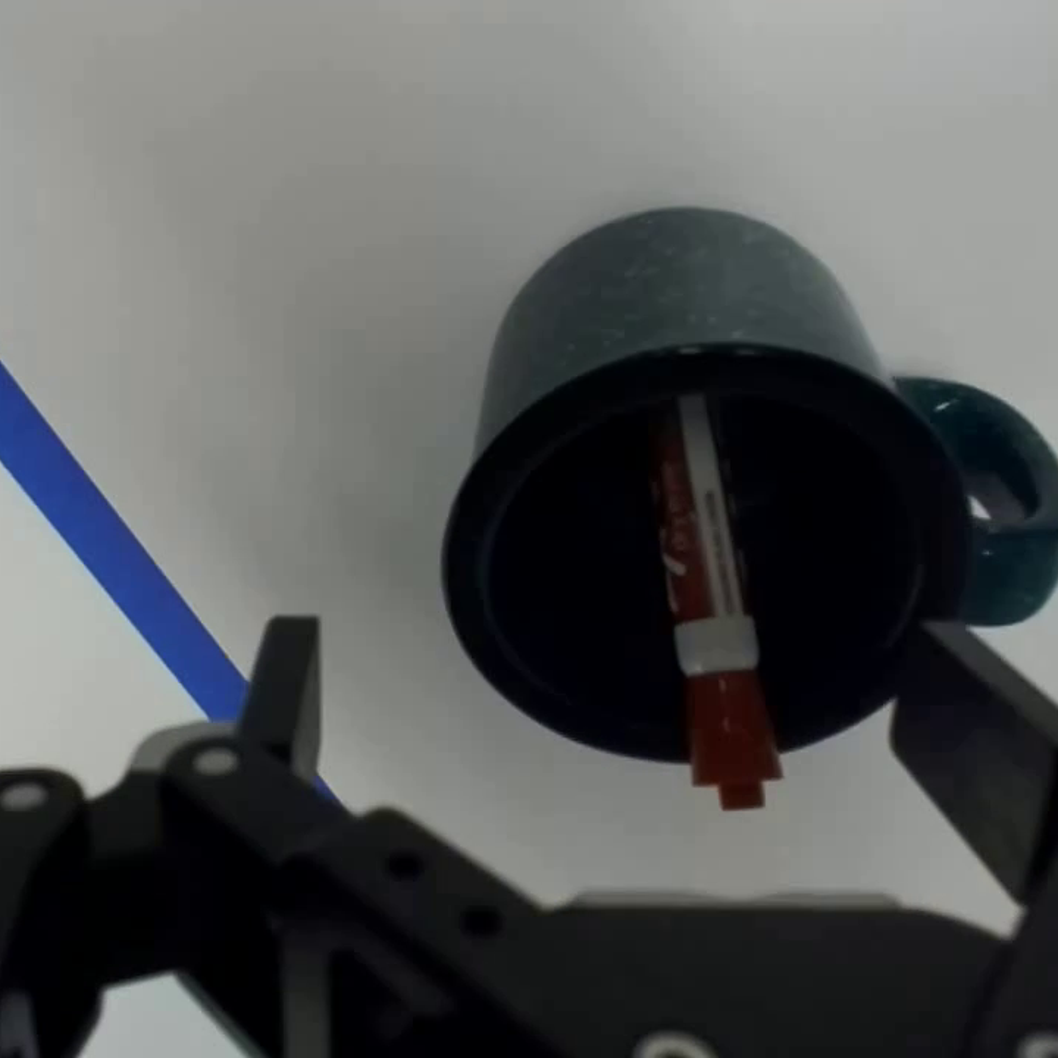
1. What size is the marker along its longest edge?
8.0 cm
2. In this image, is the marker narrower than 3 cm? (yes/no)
Yes
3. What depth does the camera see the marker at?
22.5 cm
